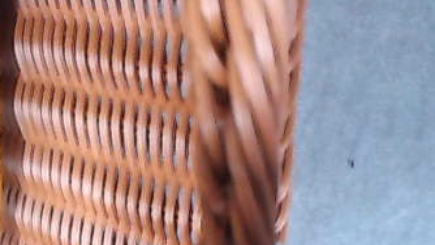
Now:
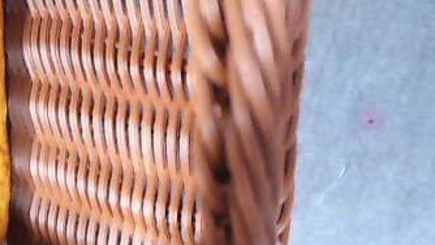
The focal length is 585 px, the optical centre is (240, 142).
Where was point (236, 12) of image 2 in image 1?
moved
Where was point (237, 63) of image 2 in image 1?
moved
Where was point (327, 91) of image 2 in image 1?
hidden
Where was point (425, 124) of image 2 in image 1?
[326, 151]
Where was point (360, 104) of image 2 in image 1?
hidden
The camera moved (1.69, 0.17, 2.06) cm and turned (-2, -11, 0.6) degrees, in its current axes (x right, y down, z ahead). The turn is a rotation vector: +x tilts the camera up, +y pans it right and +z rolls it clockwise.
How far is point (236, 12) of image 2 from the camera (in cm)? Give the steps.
Match in image 1: it moved, so can't triangulate
Depth by eye ≈ 9.1 cm
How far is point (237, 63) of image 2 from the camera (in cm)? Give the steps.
Match in image 1: it moved, so can't triangulate
Depth by eye ≈ 9.2 cm
